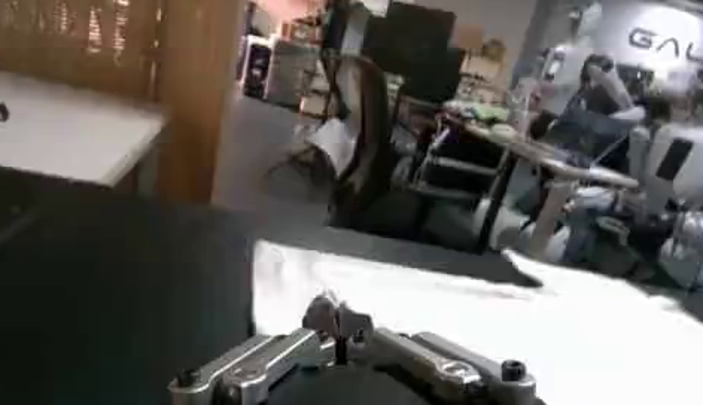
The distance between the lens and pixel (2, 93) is 36.1 in.
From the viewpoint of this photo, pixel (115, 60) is 44.6 in away.
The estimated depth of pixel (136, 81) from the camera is 45.3 in.
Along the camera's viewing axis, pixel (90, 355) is 13.0 in out.
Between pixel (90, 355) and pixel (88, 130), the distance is 24.1 in.
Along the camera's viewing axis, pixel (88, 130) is 32.4 in out.
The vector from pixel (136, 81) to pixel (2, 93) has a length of 11.8 in.
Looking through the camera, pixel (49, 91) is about 39.5 in away.
